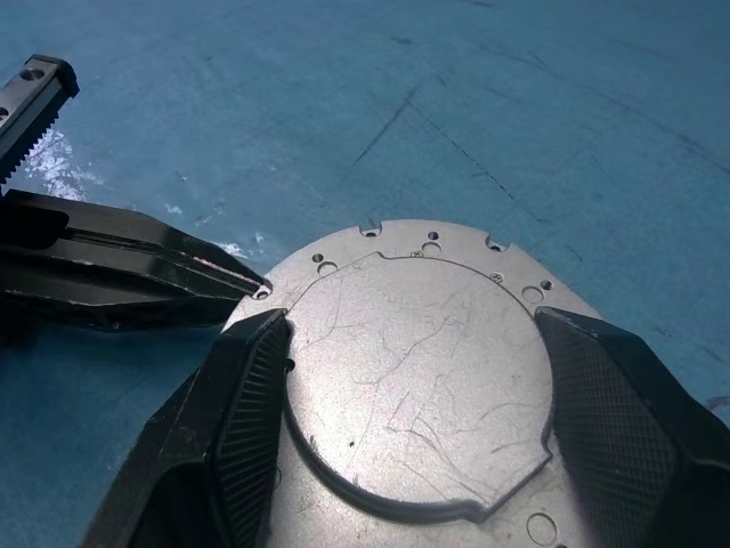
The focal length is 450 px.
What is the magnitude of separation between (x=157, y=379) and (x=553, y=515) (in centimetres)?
11.5

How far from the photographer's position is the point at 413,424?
8.5 centimetres

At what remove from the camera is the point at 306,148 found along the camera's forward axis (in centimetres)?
19.7

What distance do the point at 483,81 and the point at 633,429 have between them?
0.651ft

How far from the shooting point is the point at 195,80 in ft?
0.745

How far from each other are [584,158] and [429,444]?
16.0 cm

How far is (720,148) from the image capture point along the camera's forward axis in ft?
0.631

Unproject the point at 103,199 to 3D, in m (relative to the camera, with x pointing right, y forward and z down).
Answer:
(-0.104, 0.182, -0.032)

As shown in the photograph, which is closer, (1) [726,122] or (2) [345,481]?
(2) [345,481]

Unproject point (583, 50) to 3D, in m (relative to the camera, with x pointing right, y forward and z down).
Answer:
(0.121, 0.237, -0.122)

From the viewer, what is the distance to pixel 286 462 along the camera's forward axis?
3.41 inches

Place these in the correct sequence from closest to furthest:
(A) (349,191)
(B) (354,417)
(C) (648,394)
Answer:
(C) (648,394) < (B) (354,417) < (A) (349,191)

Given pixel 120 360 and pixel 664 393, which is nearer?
pixel 664 393

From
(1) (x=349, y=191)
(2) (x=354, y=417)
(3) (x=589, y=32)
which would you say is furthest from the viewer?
(3) (x=589, y=32)

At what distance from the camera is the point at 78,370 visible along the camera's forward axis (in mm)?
142

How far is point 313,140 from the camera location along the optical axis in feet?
0.655

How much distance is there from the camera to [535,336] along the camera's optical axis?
97 millimetres

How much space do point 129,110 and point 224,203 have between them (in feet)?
0.278

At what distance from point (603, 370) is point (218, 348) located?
6.7cm

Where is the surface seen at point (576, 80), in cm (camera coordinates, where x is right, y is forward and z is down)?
(10.9, 22.2, -9.9)

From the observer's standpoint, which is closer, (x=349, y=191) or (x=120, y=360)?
(x=120, y=360)

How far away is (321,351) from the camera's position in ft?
0.317

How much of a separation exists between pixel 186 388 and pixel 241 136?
15.6 centimetres
